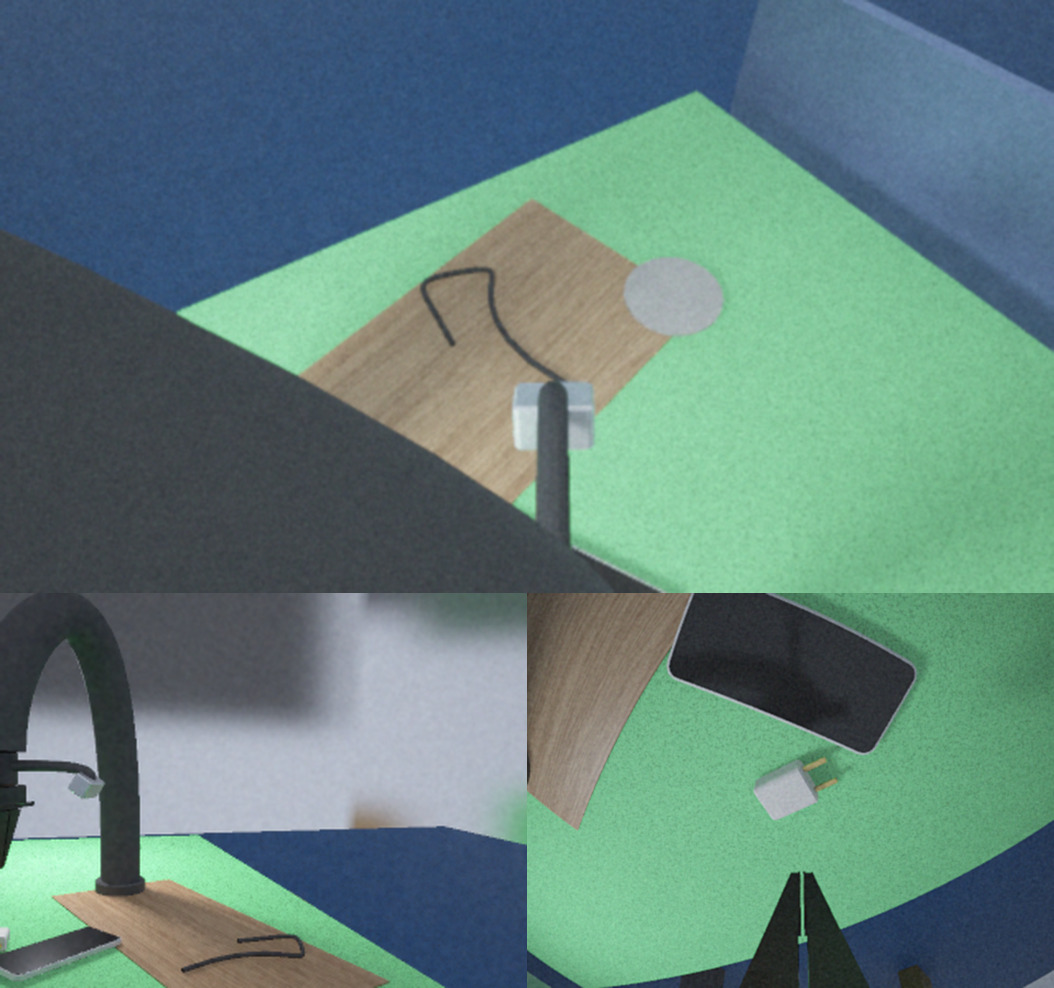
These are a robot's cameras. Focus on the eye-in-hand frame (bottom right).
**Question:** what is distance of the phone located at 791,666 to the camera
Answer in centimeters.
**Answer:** 18.3 centimeters

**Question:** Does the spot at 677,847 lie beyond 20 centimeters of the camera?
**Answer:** Yes

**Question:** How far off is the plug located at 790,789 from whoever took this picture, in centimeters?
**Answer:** 22.0 centimeters

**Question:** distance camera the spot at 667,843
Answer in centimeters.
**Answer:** 27.5 centimeters

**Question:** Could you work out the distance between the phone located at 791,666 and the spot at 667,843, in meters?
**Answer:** 0.196 meters

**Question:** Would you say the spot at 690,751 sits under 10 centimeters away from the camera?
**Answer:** No

